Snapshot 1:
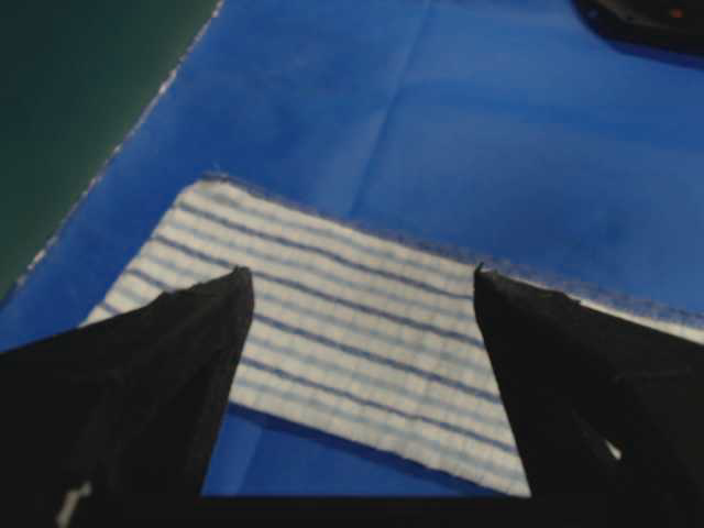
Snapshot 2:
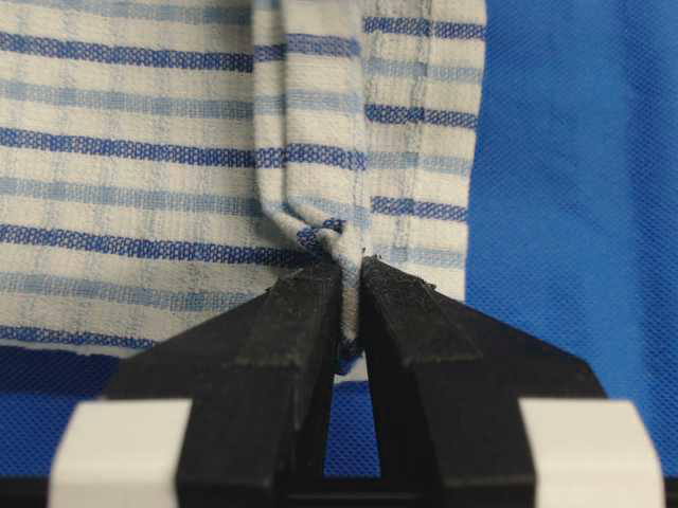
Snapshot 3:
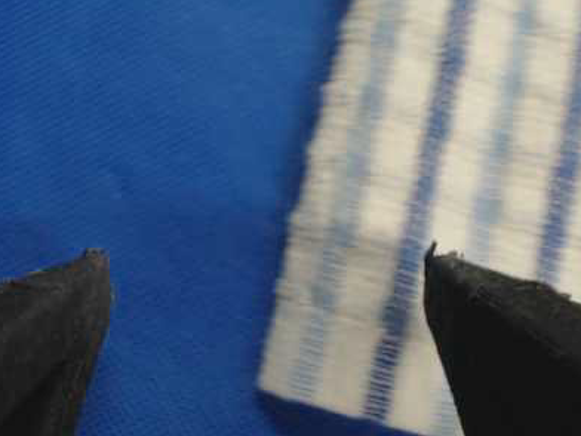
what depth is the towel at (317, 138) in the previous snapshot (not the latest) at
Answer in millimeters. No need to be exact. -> 163 millimeters
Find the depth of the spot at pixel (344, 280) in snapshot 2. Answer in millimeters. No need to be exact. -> 146 millimeters
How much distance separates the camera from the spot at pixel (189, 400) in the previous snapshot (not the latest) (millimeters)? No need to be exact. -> 85 millimeters
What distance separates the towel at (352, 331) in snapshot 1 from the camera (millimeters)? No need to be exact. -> 392 millimeters
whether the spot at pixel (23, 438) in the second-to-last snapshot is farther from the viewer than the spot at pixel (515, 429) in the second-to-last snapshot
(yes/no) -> yes
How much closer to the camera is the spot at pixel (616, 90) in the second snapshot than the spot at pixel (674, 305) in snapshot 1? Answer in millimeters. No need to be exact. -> 197 millimeters
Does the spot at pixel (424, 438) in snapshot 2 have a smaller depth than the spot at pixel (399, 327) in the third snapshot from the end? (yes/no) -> yes
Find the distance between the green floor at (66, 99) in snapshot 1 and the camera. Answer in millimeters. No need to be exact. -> 434 millimeters
